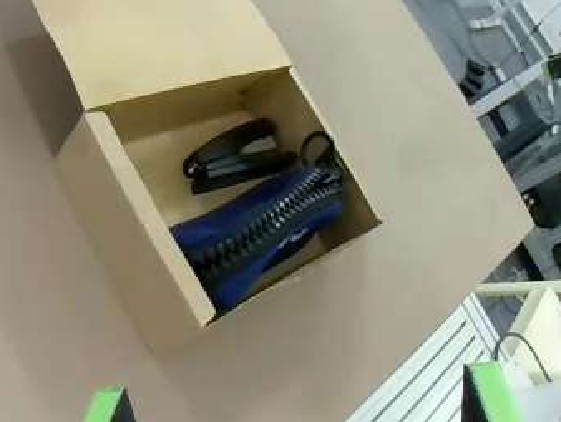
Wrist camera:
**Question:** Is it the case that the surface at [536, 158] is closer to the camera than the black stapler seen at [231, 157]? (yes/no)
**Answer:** no

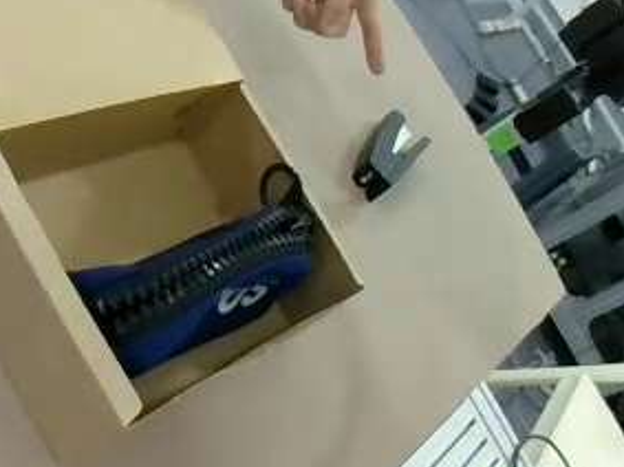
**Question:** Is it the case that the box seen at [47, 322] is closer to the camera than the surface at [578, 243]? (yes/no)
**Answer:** yes

